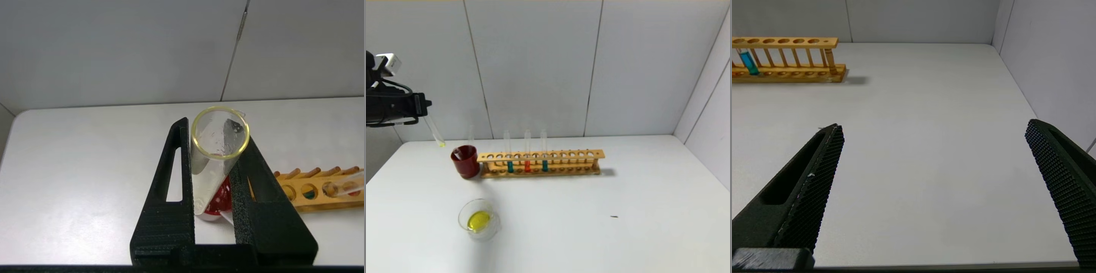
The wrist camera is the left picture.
<question>What depth would a depth sensor at the camera report for the red cup at 222,199 (inches)?</question>
<answer>Approx. 11.9 inches</answer>
<question>At what distance from the camera does the tube at 210,170 appear (inches)?</question>
<answer>Approx. 4.3 inches</answer>
<question>Report the depth value at pixel 88,250. Use inches.</question>
<answer>Approx. 14.2 inches</answer>
<question>camera to pixel 95,123 distance pls
Use inches.</question>
<answer>Approx. 18.0 inches</answer>
<question>camera to pixel 212,34 longer than camera to pixel 354,118? (yes/no)</question>
<answer>No</answer>
<question>distance camera pixel 334,42
Use inches.</question>
<answer>Approx. 14.1 inches</answer>
<question>Could you estimate how far pixel 283,49 is from the camera (inches)?</question>
<answer>Approx. 14.4 inches</answer>
